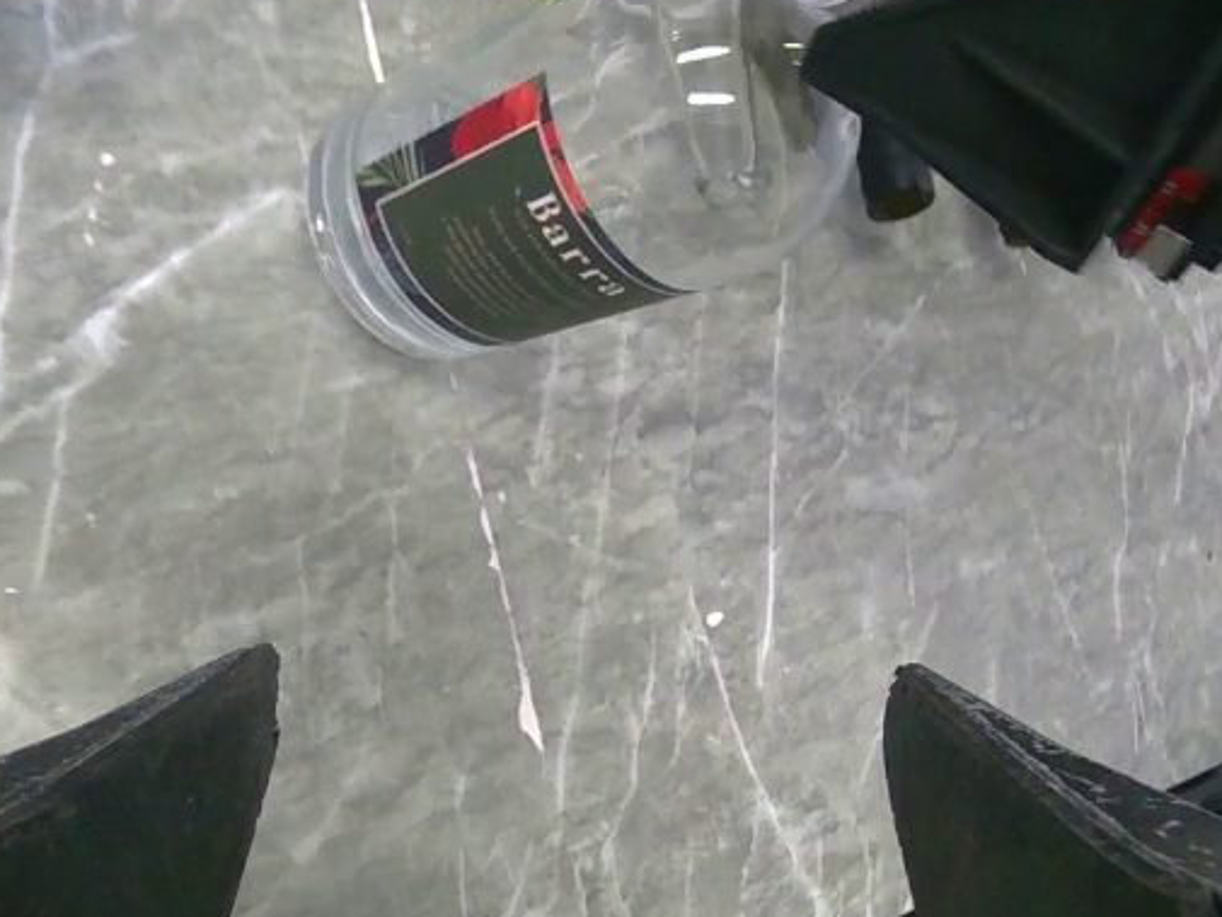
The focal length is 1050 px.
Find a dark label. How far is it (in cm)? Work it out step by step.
Pixel: (499, 255)
Edge pixels: (436, 129), (565, 328)
Span in the image = √((565 - 436)² + (328 - 129)²) = 237 px
Physical span ≈ 6.4 cm
Depth = focal length × physical span / span in the image = 1050 × 6.4 / 237 = 28.4 cm
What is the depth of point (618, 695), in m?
0.38
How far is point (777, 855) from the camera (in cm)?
39.9
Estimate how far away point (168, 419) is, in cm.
32.6
